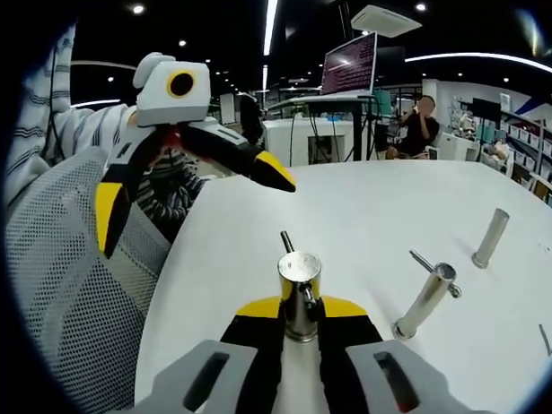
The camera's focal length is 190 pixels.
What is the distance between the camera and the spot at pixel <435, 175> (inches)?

13.3

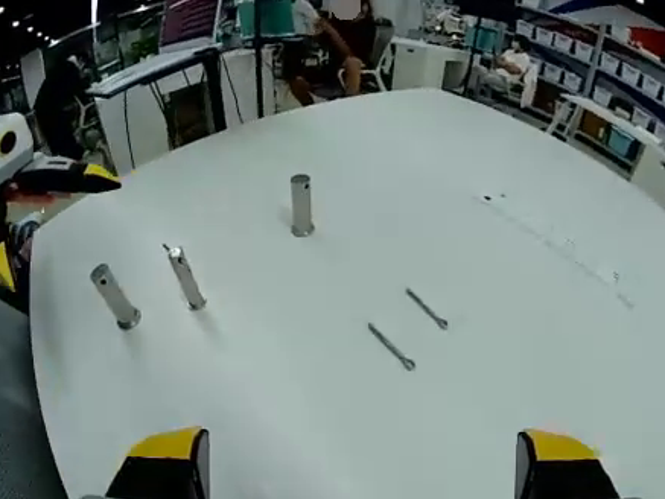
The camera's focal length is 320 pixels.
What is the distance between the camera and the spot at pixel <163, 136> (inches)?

67.6

